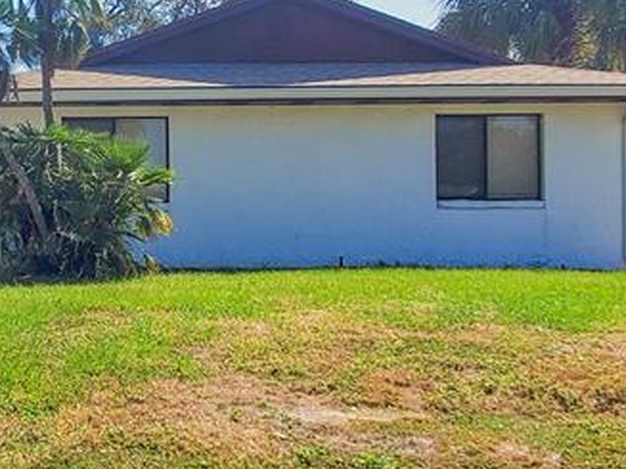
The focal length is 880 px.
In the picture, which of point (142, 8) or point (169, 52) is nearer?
point (169, 52)

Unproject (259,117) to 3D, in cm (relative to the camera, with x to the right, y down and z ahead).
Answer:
(-77, -161, 1232)

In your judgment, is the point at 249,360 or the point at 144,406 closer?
the point at 144,406

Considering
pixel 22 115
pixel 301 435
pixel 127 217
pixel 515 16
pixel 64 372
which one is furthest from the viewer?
pixel 515 16

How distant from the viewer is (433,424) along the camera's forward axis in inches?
165

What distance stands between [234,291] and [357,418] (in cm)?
386

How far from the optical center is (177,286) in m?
8.48

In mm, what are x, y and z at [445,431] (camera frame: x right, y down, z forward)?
(514, 838, 4096)

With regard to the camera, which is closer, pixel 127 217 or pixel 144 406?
pixel 144 406

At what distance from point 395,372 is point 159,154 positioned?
768 cm

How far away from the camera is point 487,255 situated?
1329 centimetres

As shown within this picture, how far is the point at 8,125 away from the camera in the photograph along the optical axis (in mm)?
11546

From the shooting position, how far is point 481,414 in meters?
4.39

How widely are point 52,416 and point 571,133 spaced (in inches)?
429

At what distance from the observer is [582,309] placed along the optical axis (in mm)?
7234

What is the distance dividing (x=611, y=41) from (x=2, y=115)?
13.5 metres

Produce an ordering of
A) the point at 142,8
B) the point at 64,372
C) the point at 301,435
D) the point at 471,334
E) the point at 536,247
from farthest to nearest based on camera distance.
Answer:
1. the point at 142,8
2. the point at 536,247
3. the point at 471,334
4. the point at 64,372
5. the point at 301,435

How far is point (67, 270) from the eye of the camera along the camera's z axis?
940 cm

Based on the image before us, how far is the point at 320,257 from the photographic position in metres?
12.6

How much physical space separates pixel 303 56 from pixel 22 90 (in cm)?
483

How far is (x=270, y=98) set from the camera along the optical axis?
1188 cm

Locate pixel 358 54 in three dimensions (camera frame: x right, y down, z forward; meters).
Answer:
(0.62, -2.87, 14.68)

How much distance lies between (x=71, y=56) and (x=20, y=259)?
290 cm
